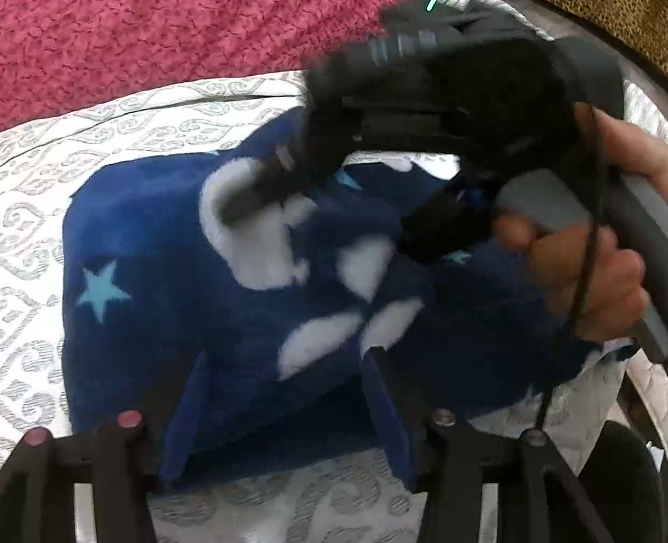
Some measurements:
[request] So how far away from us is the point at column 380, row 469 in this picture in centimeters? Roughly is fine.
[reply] 14
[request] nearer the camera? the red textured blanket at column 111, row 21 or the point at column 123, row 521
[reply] point at column 123, row 521
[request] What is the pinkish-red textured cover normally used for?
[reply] Covering a bed or keeping warm
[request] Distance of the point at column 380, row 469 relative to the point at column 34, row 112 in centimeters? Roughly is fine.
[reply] 51
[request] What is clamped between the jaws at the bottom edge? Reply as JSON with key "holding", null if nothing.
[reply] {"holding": null}
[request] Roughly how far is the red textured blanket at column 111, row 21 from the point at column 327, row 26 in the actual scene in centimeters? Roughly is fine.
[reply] 34
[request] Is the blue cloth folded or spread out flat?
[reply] The blue cloth is folded.
